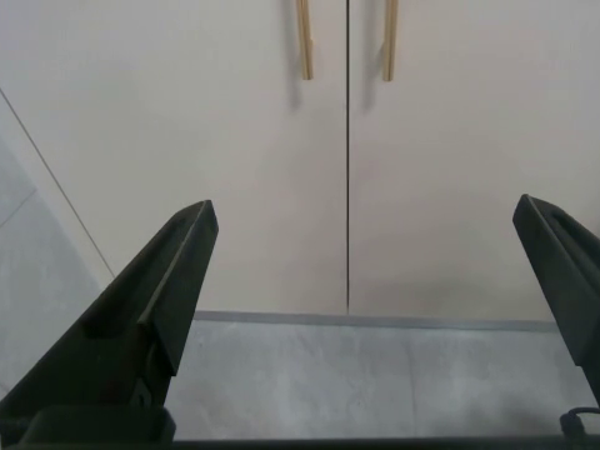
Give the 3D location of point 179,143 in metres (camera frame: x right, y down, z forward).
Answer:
(-0.145, -0.099, 0.508)

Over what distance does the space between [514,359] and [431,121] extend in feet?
1.74

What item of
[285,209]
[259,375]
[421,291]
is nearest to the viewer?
[285,209]

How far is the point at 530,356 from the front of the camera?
2.408 ft

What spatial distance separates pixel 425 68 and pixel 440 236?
0.815 ft

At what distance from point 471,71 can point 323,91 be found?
0.16m

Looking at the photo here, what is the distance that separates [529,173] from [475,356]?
41.3 cm

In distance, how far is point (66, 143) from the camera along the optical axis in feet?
1.72

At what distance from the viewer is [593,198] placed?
0.50 meters

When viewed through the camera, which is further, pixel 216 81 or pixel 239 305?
pixel 239 305

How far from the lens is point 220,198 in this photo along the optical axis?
56.1 cm

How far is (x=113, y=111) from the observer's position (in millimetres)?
488

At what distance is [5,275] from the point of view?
53.8cm

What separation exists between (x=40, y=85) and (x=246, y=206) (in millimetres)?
266

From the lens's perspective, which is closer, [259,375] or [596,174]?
[596,174]

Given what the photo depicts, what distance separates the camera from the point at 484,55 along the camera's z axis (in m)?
0.40

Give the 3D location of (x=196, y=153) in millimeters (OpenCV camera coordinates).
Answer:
(-126, -88, 515)

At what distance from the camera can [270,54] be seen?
1.386 ft

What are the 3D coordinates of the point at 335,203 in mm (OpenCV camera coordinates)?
(48, -29, 548)

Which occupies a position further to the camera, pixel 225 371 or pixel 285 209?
pixel 225 371

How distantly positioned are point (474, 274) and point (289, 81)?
1.327ft

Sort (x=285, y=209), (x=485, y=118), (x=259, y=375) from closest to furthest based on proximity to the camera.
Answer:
(x=485, y=118)
(x=285, y=209)
(x=259, y=375)

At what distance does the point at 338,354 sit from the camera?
772 millimetres
